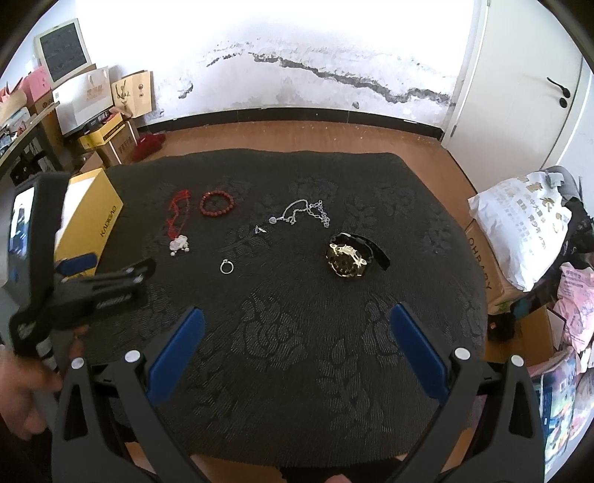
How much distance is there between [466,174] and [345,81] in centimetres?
106.6

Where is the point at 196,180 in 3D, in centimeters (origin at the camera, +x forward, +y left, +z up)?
(42.8, 21.0, 13.1)

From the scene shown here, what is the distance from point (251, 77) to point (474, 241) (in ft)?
5.166

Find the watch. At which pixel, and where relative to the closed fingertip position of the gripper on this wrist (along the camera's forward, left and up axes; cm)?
(347,256), offset (15.9, -6.2, 2.0)

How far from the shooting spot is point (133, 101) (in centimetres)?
103.6

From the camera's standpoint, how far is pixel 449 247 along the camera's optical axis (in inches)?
13.71

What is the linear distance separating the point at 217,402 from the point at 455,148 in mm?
1915

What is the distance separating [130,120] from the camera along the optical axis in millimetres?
1100

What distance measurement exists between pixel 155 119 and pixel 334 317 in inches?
76.12

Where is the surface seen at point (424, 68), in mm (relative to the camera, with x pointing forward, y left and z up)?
(1049, -881, 1224)

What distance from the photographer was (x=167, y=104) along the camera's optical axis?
4.197 ft

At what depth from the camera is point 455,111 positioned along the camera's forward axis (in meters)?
1.184

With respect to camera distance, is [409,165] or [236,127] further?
[236,127]

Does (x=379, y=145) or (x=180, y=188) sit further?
(x=379, y=145)

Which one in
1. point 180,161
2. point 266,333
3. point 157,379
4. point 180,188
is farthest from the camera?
point 180,161

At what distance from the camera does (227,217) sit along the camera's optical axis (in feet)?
1.220

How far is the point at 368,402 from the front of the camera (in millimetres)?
216

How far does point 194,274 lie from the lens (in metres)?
0.310
